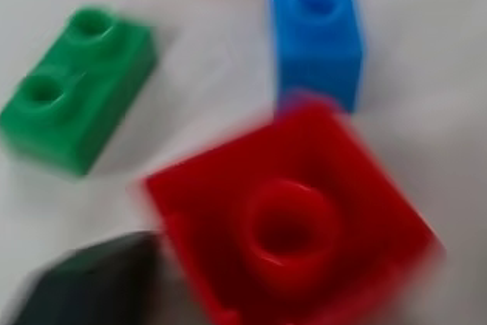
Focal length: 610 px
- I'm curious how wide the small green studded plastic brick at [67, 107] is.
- 1.8 cm
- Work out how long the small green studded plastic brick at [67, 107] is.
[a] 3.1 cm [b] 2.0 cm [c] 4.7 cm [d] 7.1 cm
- a
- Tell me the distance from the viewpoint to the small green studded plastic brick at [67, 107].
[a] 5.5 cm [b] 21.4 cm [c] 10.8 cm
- c
